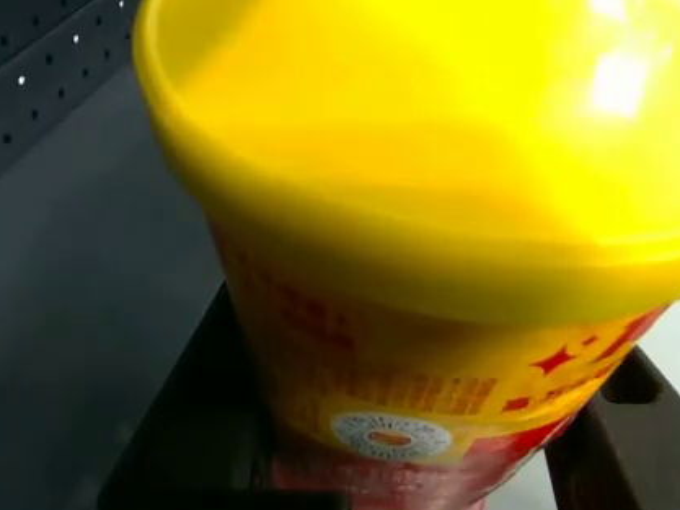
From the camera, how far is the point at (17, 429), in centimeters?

Depth: 23.5 cm.

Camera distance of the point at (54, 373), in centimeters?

Depth: 25.1 cm.

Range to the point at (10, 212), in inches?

Somewhere near 12.1 in.

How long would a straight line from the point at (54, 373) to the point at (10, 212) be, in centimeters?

That's roughly 11.1 cm.

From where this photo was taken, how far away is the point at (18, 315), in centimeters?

That's 26.7 cm.

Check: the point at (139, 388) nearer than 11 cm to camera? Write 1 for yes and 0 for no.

0

